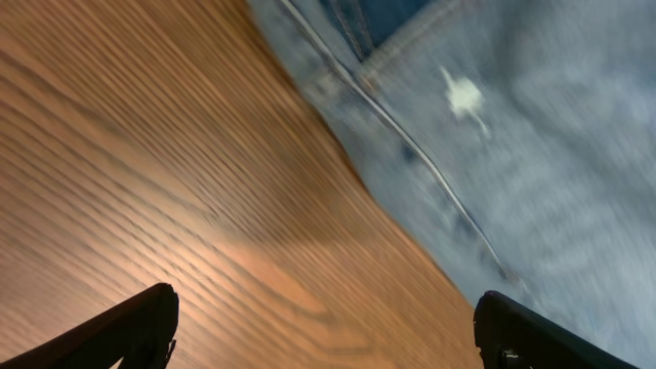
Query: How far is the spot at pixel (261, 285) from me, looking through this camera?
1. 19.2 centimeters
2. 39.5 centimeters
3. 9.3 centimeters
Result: 1
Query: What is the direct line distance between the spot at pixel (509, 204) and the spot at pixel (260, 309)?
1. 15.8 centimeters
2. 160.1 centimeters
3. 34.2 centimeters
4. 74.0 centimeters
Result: 1
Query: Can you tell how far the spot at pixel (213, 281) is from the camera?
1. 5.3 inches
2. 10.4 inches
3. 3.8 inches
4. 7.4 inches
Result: 4
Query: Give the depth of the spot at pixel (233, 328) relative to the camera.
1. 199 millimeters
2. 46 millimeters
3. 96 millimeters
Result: 1
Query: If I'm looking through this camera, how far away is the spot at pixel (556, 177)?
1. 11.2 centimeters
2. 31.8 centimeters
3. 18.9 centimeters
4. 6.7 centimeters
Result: 3
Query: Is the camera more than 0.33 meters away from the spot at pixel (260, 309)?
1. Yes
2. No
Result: 2
